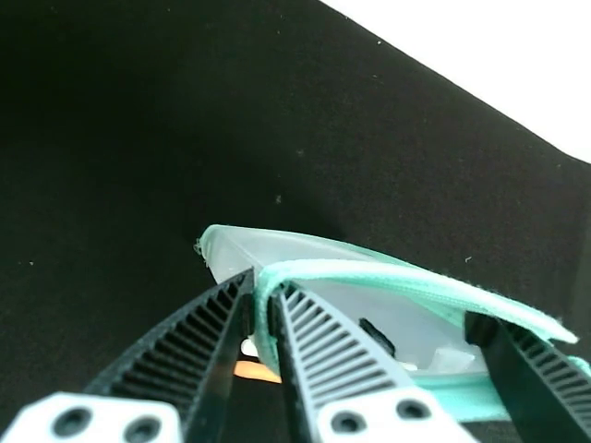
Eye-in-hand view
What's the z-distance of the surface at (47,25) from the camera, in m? Looks like 0.253 m.
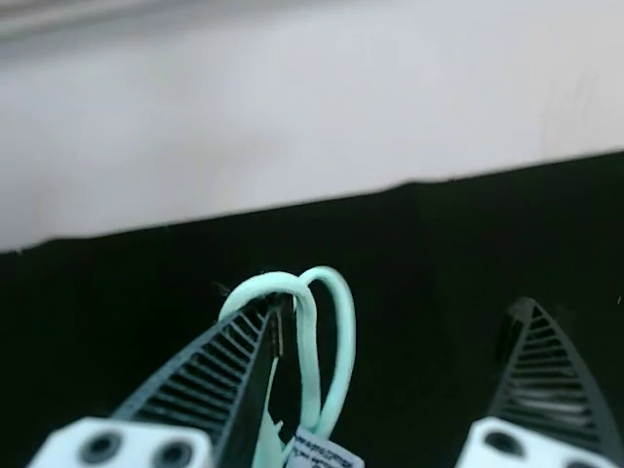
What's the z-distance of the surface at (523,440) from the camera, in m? Looks like 0.070 m.
